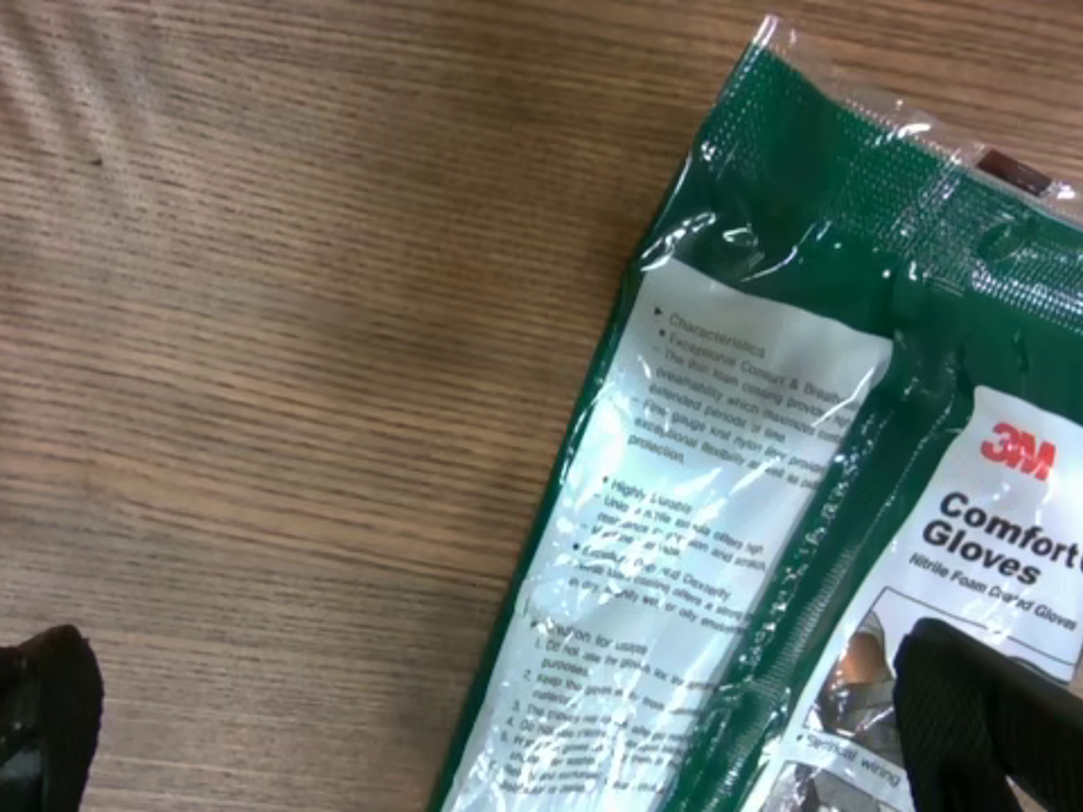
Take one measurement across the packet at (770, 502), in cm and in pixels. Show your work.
Actual span ~ 12.7 cm
Endpoints: (578, 400), (1072, 662)
Span in pixels = sqrt((1072 - 578)**2 + (662 - 400)**2) = 559 px
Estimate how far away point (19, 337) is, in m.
0.15
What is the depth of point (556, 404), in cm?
16.0
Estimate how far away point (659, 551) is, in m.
0.15
